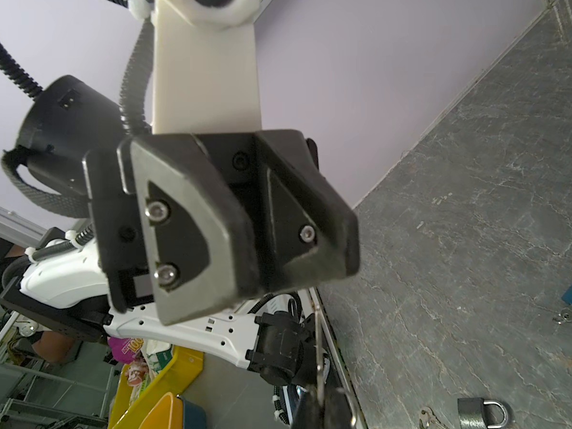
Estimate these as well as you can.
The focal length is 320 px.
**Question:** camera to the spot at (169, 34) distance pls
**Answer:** That's 5.0 inches.

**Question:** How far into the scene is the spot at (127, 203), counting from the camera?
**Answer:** About 5.7 inches.

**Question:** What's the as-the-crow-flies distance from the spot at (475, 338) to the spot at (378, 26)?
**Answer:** Roughly 20.4 inches in a straight line.

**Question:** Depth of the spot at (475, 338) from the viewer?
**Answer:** About 14.9 inches.

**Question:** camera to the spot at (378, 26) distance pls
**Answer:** Roughly 23.2 inches.

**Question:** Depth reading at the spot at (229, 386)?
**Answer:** The depth is 27.5 inches.

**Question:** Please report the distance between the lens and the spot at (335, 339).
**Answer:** 21.7 inches.

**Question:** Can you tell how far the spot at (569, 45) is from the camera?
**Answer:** I'd say 19.5 inches.

